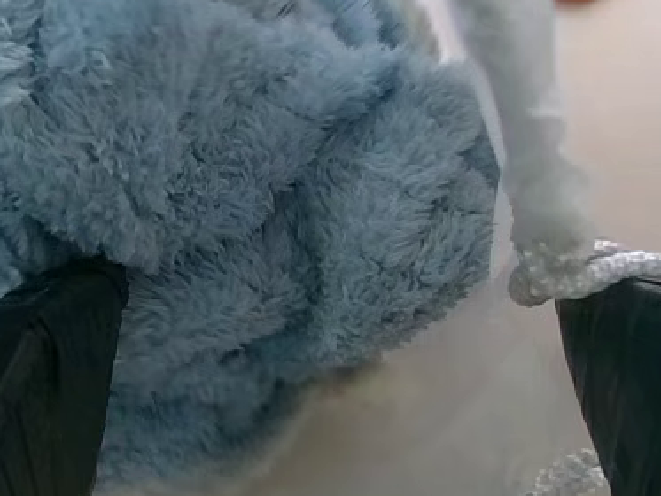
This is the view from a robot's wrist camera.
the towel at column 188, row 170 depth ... 9 centimetres
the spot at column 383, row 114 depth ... 10 centimetres
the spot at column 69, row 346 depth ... 8 centimetres
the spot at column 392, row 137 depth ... 9 centimetres
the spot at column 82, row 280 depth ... 8 centimetres
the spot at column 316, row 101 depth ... 9 centimetres
